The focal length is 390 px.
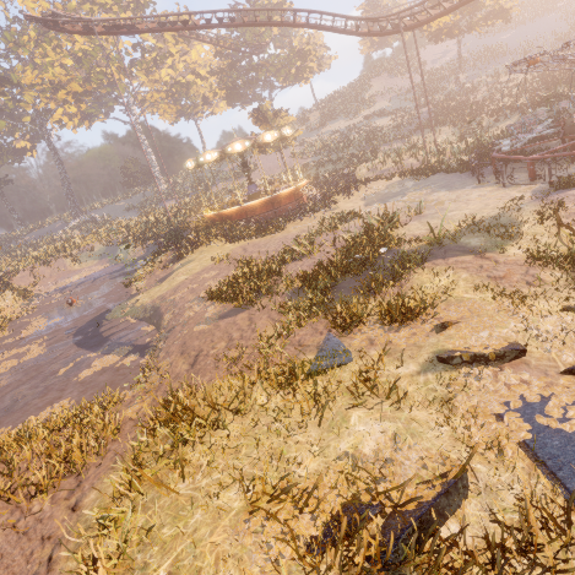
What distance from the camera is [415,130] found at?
37.2 m

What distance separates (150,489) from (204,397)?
151 cm

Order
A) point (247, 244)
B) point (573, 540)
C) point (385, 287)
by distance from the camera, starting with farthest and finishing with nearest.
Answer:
1. point (247, 244)
2. point (385, 287)
3. point (573, 540)

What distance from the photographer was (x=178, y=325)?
1155 cm

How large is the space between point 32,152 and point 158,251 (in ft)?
181

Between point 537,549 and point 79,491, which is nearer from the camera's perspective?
point 537,549

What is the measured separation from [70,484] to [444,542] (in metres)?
5.54

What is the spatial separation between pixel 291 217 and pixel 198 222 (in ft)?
28.0

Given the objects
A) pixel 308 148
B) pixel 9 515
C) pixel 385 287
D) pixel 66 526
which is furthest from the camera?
pixel 308 148

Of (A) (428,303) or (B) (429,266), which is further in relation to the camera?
(B) (429,266)

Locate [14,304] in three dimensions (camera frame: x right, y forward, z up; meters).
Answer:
(-18.29, 26.02, -1.08)

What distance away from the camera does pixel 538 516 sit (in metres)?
3.87

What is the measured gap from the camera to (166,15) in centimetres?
2675

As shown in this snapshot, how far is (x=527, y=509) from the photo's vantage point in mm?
3648

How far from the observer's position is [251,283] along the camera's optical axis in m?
12.2

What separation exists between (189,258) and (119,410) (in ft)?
42.1

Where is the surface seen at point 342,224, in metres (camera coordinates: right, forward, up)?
(2.38, 16.98, 2.76)

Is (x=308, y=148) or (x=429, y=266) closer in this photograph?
(x=429, y=266)

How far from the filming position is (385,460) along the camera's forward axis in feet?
15.6

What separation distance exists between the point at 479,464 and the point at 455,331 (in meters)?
2.47

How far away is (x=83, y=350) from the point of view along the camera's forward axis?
1351 centimetres

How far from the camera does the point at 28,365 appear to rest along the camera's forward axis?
13.8 metres

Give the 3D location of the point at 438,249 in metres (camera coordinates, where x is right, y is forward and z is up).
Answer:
(4.02, 10.51, 1.04)
